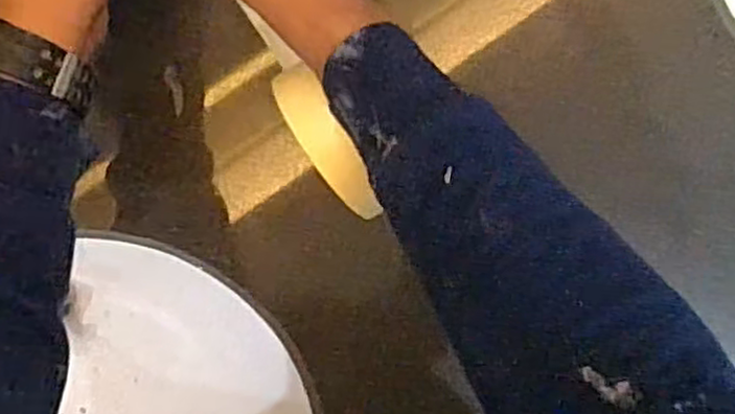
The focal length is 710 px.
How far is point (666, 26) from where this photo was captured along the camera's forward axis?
0.448 meters

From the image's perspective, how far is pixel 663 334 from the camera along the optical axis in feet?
0.903

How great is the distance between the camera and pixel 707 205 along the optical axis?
1.499 ft

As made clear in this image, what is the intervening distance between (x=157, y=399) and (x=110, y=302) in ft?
0.322

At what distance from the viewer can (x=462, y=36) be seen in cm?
49.4

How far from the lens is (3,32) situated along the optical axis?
36.0 centimetres

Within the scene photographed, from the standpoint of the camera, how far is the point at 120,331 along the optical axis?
69.9 centimetres

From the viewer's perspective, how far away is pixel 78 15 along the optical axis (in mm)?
377

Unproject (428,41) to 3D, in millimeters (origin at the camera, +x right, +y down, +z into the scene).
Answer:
(45, -116, 498)

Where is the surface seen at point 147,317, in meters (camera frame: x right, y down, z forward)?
(-0.190, 0.100, 0.695)

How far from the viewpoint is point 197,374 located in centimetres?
69.5

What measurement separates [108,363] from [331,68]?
0.471 meters

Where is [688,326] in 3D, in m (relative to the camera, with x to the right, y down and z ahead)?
(0.130, 0.049, 0.267)

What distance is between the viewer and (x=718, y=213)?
0.454m

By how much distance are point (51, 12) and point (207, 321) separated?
37.9cm
